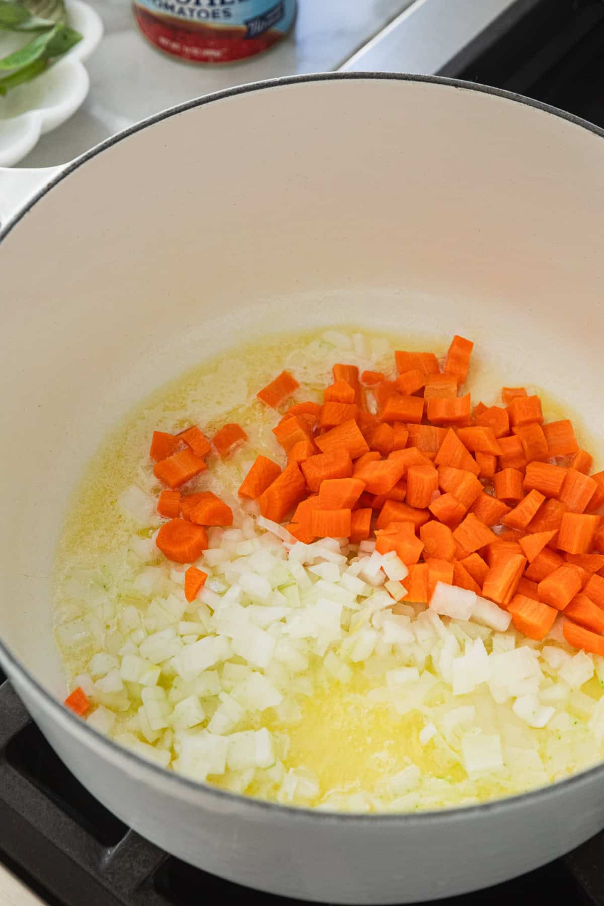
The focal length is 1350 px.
[request] Please determine how far apart the spot at <327, 120> and the diced carrot at <401, 515> are.
1: 0.16 m
2: 0.28 m
3: 0.09 m
[reply] 1
[request] From the camera's point of view, is the spot at <327, 120> more than 0.7 m away?
1: Yes
2: No
[reply] 2
[request] Work out how far the diced carrot at <401, 515> is from the camera's viewpoint.
1: 0.51 m
2: 0.27 m
3: 1.85 m
4: 0.97 m
[reply] 1
[request] The spot at <199, 536>: more than 1.2 m from the lens or not?
1: Yes
2: No
[reply] 2
